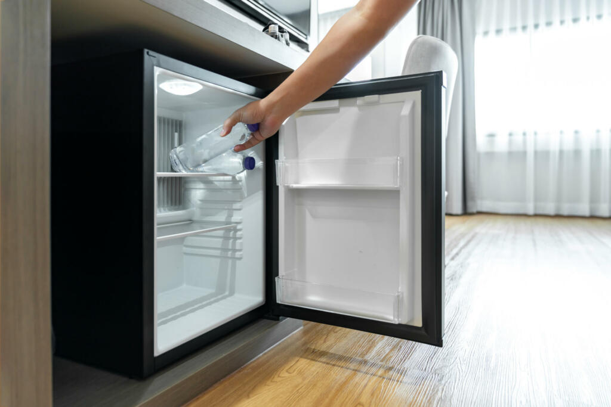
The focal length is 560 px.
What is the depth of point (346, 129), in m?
1.142
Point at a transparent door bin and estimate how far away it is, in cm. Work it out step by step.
Position in the image: (340, 173)
Edges: (277, 173), (399, 173)
Apparent span = 399 - 277 = 122 px
Actual span ≈ 24.8 cm
Distance = focal length * actual span / apparent span = 560 * 24.8 / 122 = 113.8 cm
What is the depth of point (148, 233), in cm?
95.6
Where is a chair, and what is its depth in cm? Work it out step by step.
Position in the image: (431, 62)
Edges: (422, 35), (447, 199)
Apparent span = sqrt((447 - 422)^2 + (199 - 35)^2) = 166 px
Actual span ≈ 50.4 cm
Distance = focal length * actual span / apparent span = 560 * 50.4 / 166 = 170.0 cm
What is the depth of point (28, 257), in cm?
75.2
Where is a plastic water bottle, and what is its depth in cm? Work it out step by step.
Position in the image: (208, 148)
Edges: (172, 164), (258, 124)
Apparent span = sqrt((258 - 172)^2 + (164 - 124)^2) = 95 px
Actual span ≈ 22.5 cm
Distance = focal length * actual span / apparent span = 560 * 22.5 / 95 = 132.6 cm
